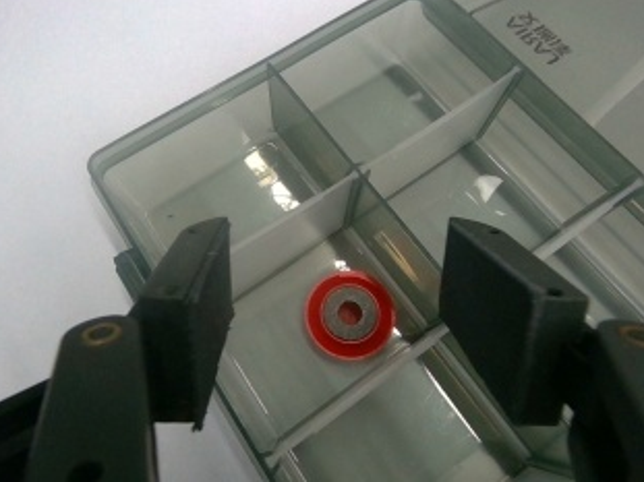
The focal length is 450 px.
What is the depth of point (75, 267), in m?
0.163
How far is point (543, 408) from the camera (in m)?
0.071
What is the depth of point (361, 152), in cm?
17.7
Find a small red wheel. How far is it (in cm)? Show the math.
Pixel: (348, 309)
Edge pixels: (318, 283), (381, 346)
Apparent span = sqrt((381 - 318)^2 + (346 - 283)^2) = 89 px
Actual span: about 2.9 cm
Depth = focal length * actual span / apparent span = 450 * 2.9 / 89 = 14.7 cm
